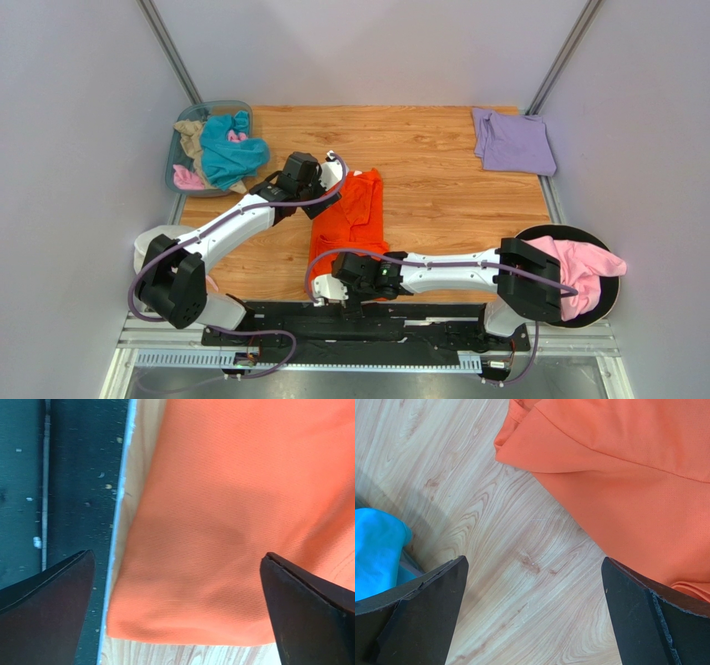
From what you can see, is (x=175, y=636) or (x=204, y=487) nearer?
(x=204, y=487)

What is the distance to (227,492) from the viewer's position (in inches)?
6.67

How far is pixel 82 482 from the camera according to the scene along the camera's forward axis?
0.539 feet

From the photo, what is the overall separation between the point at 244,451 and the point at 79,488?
0.093 metres

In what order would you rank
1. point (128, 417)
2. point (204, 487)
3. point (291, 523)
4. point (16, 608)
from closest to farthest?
point (16, 608), point (128, 417), point (204, 487), point (291, 523)

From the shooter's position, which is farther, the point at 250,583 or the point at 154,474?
the point at 250,583

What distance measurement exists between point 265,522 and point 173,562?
63 mm

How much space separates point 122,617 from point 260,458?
0.127 m

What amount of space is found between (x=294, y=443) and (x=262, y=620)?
11.8 cm

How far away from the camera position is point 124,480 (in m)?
0.151

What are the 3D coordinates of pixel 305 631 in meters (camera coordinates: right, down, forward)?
(0.042, 0.033, 0.098)

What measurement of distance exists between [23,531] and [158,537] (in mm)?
71

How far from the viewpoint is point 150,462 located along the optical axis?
150mm

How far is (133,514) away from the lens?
162 mm

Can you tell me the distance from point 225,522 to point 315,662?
0.330ft

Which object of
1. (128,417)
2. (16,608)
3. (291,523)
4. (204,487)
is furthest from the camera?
(291,523)

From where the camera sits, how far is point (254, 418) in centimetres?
15.3

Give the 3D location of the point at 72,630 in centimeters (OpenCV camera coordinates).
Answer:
(-4.2, 4.0, 12.1)

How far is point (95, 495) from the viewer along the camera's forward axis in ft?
0.557

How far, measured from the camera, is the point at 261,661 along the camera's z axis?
0.259m

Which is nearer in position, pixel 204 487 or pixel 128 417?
pixel 128 417

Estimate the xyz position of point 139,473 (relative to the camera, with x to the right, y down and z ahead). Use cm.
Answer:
(-1.9, -3.0, 15.1)

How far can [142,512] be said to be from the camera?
16.1 cm
